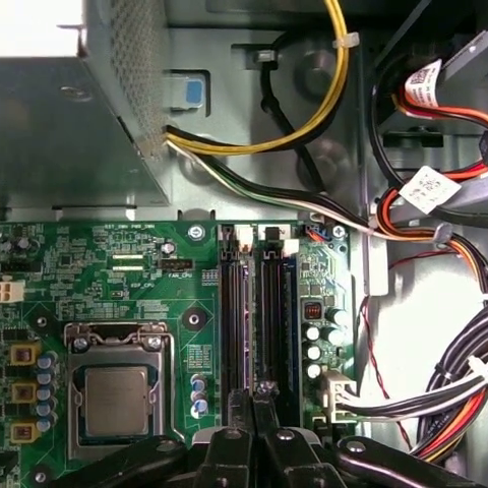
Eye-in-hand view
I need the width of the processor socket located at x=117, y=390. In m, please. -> 0.03 metres
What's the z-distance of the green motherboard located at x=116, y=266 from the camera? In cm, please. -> 20 centimetres
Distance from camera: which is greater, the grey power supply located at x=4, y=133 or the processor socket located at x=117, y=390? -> The processor socket
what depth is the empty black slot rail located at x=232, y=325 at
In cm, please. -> 20 centimetres
